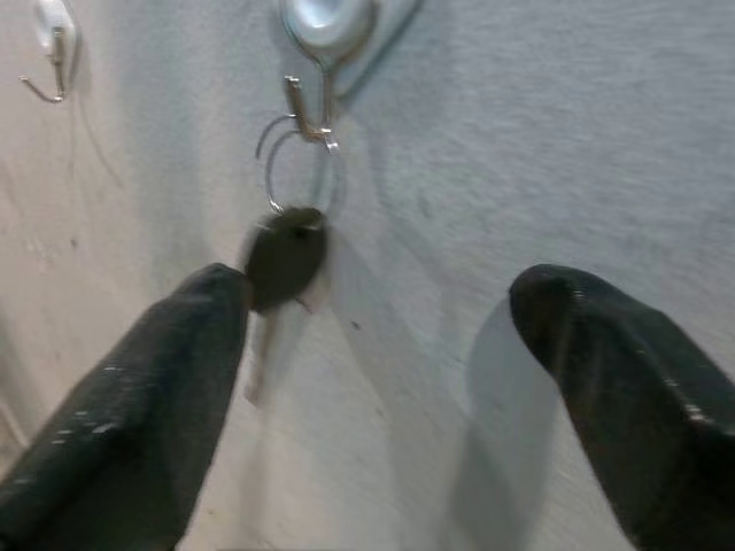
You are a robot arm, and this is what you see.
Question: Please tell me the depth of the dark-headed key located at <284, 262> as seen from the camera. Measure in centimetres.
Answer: 14.2 centimetres.

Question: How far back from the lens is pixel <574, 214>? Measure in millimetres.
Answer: 91 millimetres.

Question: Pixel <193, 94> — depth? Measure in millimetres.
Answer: 175 millimetres.

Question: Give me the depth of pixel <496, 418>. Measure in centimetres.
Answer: 12.0 centimetres.

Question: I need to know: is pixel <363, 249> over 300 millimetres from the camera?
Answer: No.

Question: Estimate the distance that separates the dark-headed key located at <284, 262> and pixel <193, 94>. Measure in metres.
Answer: 0.082 metres.

